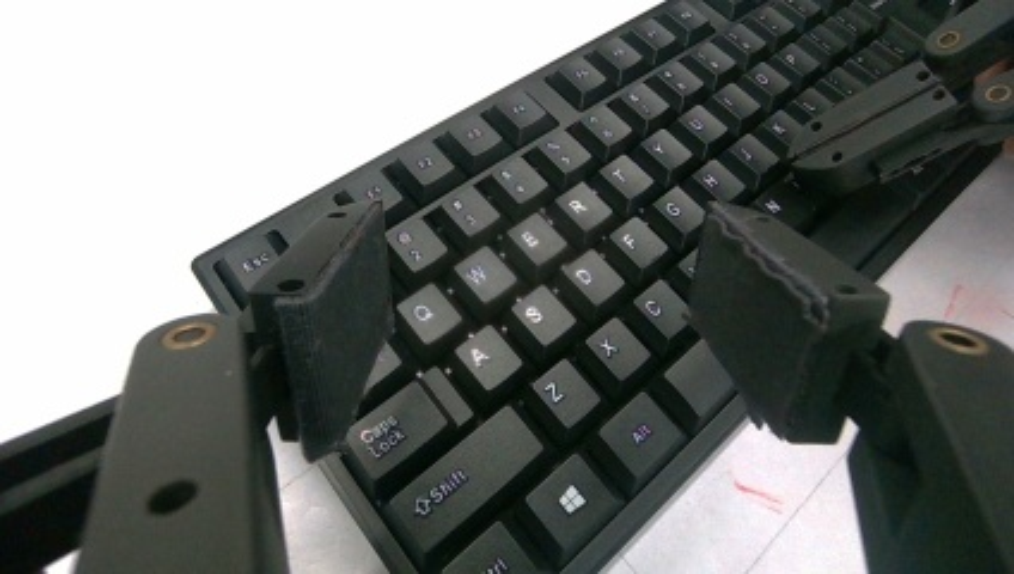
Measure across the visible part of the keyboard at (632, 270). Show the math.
Actual size ≈ 13.1 cm
Edges: (526, 77), (724, 438)
Size in the image = sqrt((724 - 526)^2 + (438 - 77)^2) = 412 px
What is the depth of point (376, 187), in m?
0.15
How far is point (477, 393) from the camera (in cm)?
13.0
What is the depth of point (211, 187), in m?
0.17
